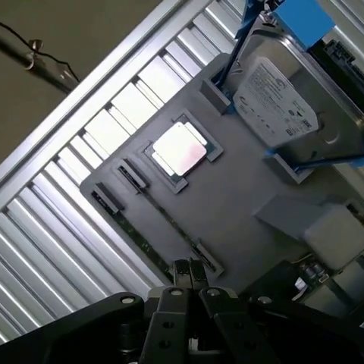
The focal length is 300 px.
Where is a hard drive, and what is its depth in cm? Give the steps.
Pixel: (286, 98)
Edges: (248, 35), (359, 155)
Apparent size = sqrt((359 - 248)^2 + (155 - 35)^2) = 163 px
Physical size ≈ 9.7 cm
Distance from the camera = focal length * physical size / apparent size = 300 * 9.7 / 163 = 17.9 cm
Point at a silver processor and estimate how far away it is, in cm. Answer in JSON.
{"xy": [179, 150], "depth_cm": 29.0}
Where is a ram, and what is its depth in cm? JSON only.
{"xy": [148, 232], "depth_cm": 30.7}
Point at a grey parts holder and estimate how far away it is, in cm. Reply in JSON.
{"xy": [240, 197], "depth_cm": 30.1}
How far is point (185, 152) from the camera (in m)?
0.29
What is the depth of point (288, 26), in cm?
14.5
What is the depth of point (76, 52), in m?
1.14
